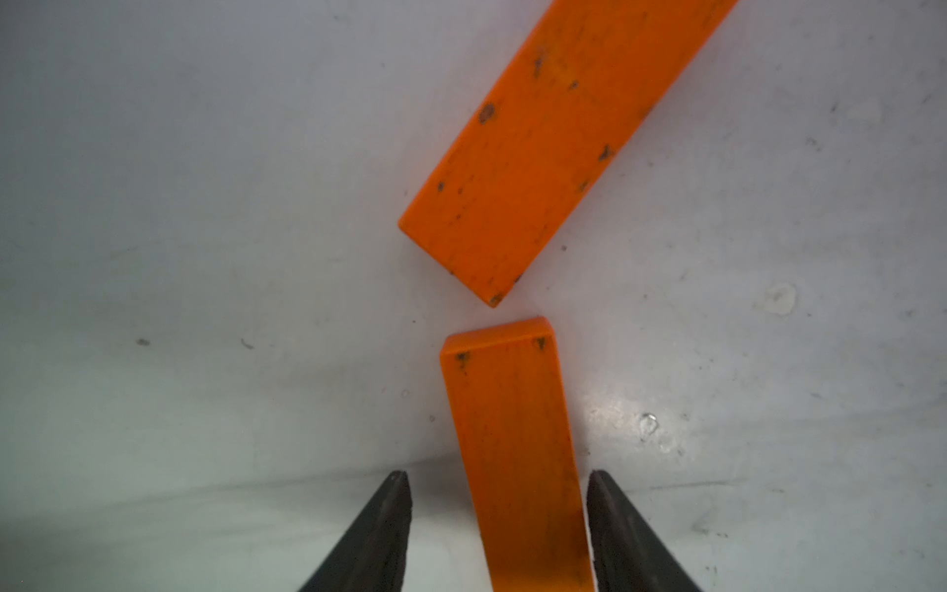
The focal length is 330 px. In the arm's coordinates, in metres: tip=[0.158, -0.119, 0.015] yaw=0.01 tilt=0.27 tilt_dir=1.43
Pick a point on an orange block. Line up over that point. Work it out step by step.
Orange block: at (512, 450)
Spot straight below the gripper: (490, 485)
Offset right in the image ≈ 0.005 m
Offset up in the image ≈ 0.017 m
Image right, in the arm's axes = (cos(yaw), sin(yaw)) = (cos(0.01), sin(0.01)) = (1.000, 0.010)
Image up, in the arm's axes = (-sin(yaw), cos(yaw)) = (-0.010, 1.000)
Move = offset right × image right + offset up × image up = 0.005 × (1.000, 0.010) + 0.017 × (-0.010, 1.000) = (0.005, 0.017) m
New position = tip + move = (0.158, -0.119) + (0.005, 0.017) = (0.163, -0.102) m
Length of the move = √(0.005² + 0.017²) = 0.018 m
Lined up before moving (within 0.02 m)? 0.018 < 0.02, so yes
